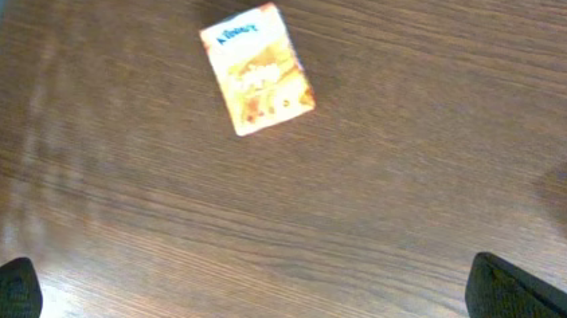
Input: Would you say the orange packet is wider than 10cm? Return a boolean.
Output: False
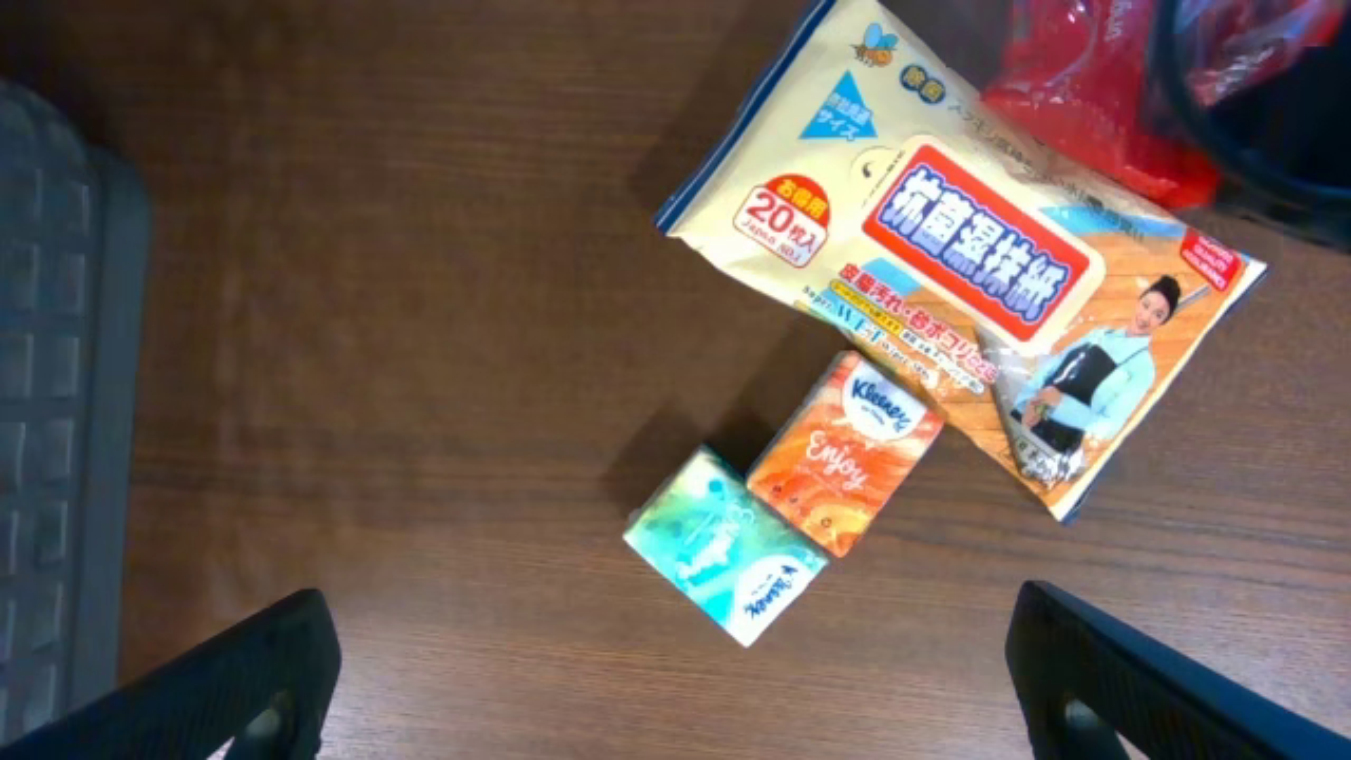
Input: Would you say the orange pack located at [851, 444] is wider than 12cm? Return a boolean.
Output: False
